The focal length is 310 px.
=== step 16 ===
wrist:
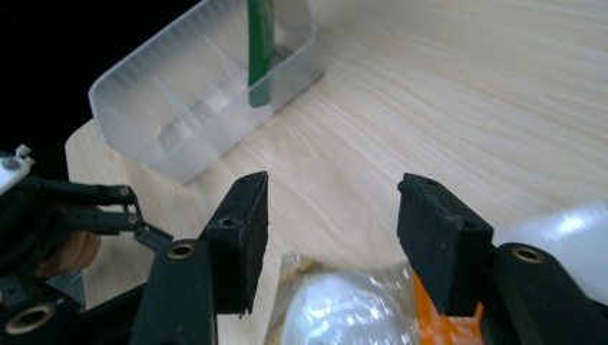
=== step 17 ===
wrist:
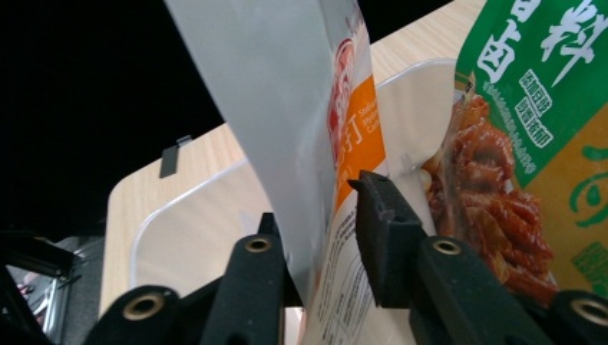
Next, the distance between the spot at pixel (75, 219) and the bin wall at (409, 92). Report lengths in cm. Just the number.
122.0

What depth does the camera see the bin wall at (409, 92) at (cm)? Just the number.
21.5

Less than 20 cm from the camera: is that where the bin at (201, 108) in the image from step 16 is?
No

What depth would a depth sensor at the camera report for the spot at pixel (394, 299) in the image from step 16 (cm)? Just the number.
16.8

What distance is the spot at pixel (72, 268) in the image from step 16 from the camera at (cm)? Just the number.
25.0

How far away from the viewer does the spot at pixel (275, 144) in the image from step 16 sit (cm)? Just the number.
32.6

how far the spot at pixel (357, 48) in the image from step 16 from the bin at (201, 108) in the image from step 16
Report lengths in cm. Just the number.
21.4

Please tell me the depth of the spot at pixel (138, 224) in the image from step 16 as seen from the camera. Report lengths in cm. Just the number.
22.3

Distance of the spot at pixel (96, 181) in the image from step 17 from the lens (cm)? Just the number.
95.8

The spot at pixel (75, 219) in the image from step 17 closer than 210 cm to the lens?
Yes

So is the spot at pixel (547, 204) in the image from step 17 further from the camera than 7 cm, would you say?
Yes

